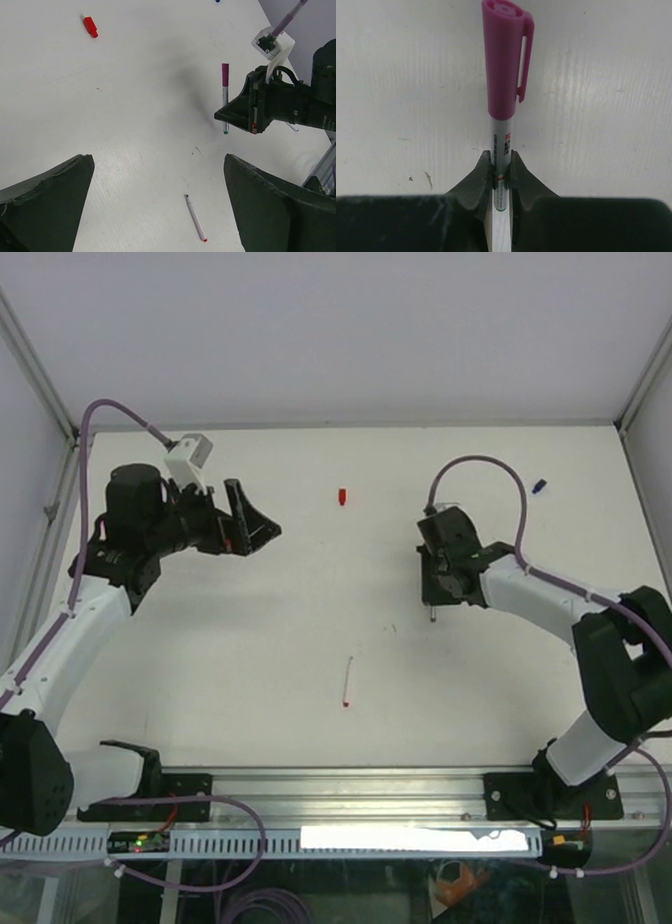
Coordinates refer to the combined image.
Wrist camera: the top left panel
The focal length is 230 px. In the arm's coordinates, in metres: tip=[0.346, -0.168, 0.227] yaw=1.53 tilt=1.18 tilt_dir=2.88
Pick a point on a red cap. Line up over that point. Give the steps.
Red cap: at (90, 26)
Going straight down, the gripper lands at: (90, 172)
Offset right in the image ~ -0.021 m
Offset up in the image ~ 0.237 m
Image right, in the arm's axes = (cos(yaw), sin(yaw)) = (cos(1.53), sin(1.53)) = (0.041, 0.999)
Image up, in the arm's axes = (-sin(yaw), cos(yaw)) = (-0.999, 0.041)
Move = offset right * image right + offset up * image up = -0.021 * (0.041, 0.999) + 0.237 * (-0.999, 0.041) = (-0.238, -0.011) m
Goal = tip + move = (0.346, -0.168) + (-0.238, -0.011) = (0.108, -0.179) m
Length of the move = sqrt((-0.238)**2 + (-0.011)**2) = 0.238 m
Lined up before moving (within 0.02 m)? 0.238 >= 0.02, so no
